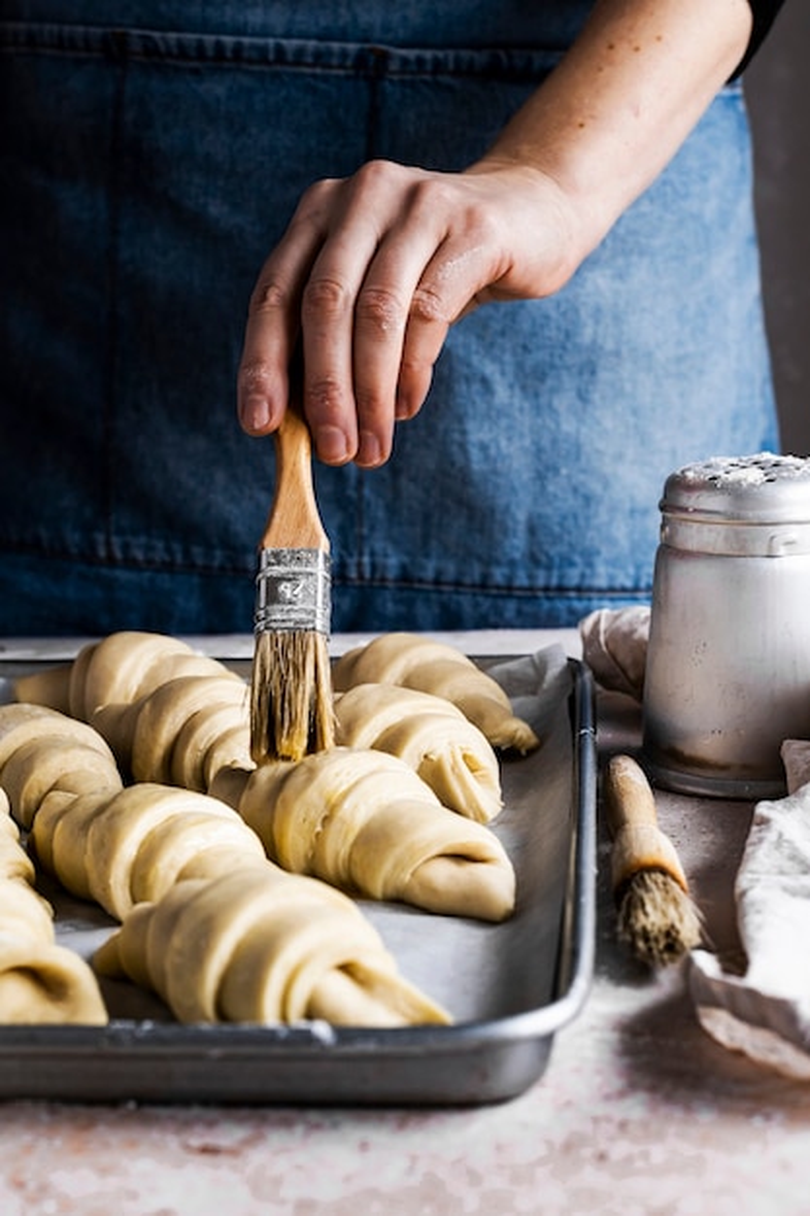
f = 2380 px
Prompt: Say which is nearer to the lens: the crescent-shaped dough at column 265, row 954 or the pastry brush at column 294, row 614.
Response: crescent-shaped dough

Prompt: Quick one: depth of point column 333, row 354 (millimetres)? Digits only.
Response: 1049

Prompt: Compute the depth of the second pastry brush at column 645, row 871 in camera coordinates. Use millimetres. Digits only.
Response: 911

